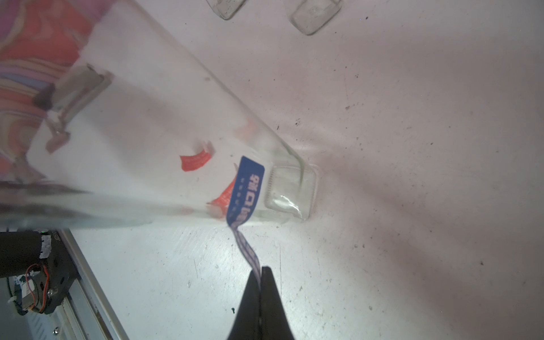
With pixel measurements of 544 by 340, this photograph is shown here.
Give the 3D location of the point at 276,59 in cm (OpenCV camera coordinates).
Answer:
(1.9, -13.5, 25.0)

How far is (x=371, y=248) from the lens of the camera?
6.59 inches

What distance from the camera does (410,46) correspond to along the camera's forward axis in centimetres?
19.5

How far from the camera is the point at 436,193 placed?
0.525 ft

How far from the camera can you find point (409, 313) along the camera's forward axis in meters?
0.149

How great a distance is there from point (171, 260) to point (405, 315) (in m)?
0.245

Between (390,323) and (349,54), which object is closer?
(390,323)

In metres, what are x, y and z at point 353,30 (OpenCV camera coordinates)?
(0.106, -0.150, 0.221)

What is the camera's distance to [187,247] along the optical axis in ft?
0.771

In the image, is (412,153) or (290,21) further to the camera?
(290,21)

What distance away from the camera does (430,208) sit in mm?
159

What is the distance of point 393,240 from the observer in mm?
163

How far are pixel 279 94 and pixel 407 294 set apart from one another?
8.71 inches

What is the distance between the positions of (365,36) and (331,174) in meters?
0.153

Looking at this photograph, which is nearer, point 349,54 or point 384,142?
point 384,142

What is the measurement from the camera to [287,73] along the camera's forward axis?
0.239 metres

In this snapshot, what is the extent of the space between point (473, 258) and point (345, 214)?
0.092m
